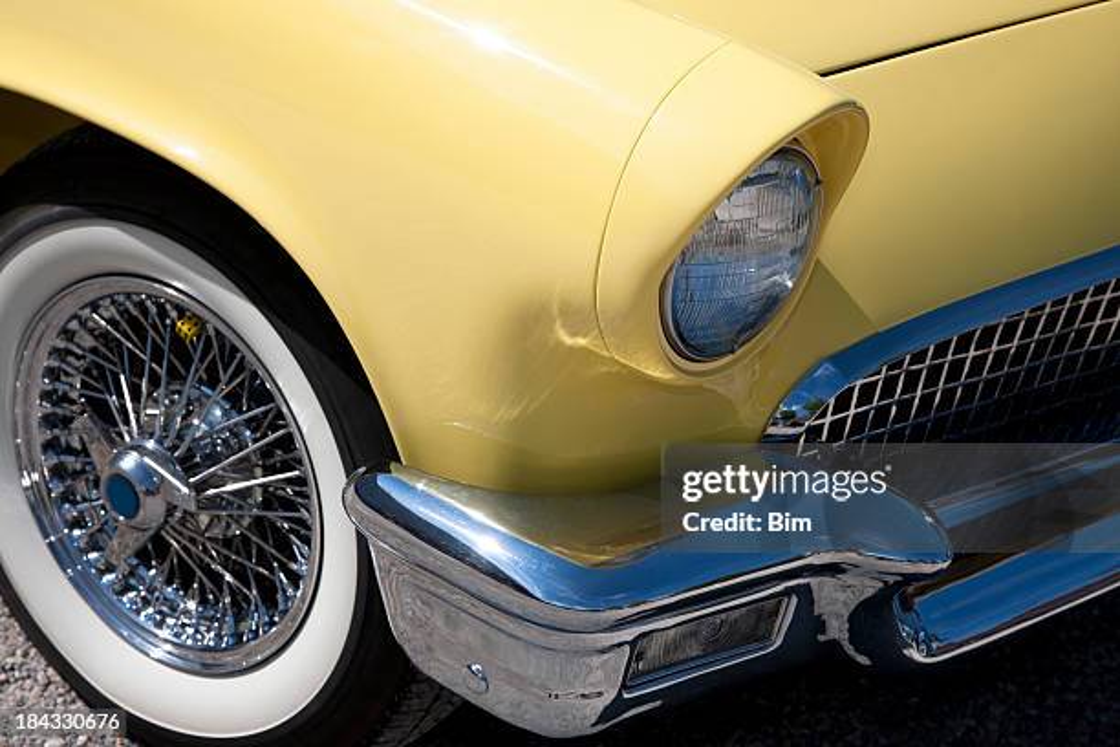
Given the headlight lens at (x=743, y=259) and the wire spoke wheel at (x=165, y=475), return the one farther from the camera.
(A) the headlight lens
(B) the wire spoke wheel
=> (B) the wire spoke wheel
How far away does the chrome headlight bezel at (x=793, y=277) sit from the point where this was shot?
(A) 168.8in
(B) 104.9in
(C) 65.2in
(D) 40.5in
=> (C) 65.2in
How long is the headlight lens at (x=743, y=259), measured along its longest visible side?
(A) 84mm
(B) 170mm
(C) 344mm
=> (B) 170mm
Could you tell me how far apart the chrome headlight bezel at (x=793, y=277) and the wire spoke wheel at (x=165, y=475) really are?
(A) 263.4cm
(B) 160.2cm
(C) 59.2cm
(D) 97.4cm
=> (C) 59.2cm
